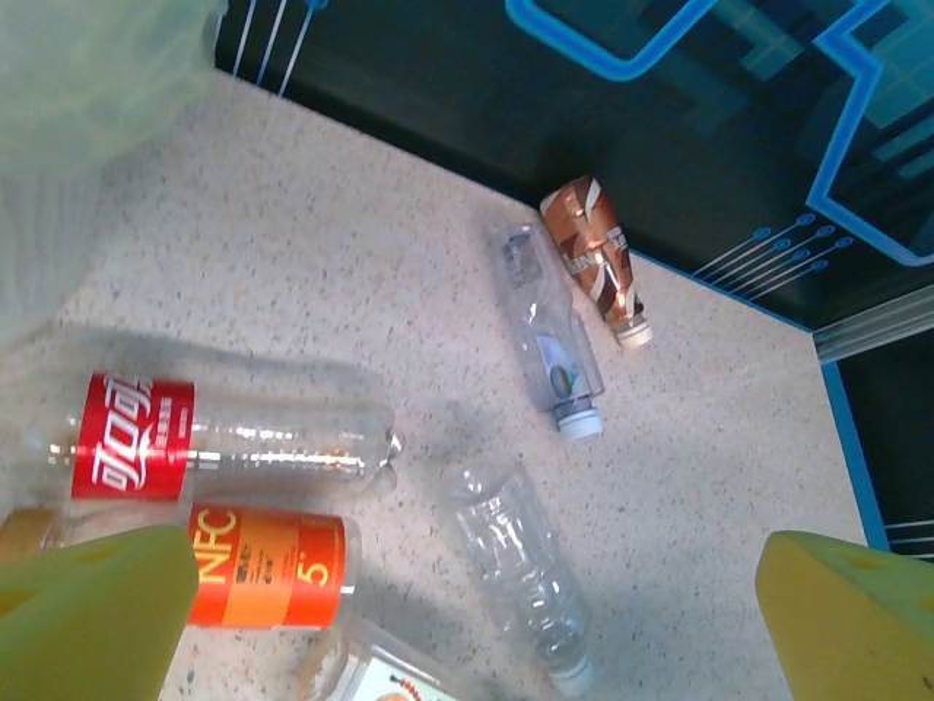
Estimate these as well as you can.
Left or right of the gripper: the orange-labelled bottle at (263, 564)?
Left
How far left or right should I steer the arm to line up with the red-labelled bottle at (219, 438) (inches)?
Left: 5.0 inches
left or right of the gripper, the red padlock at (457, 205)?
I don't see any red padlock in this image.
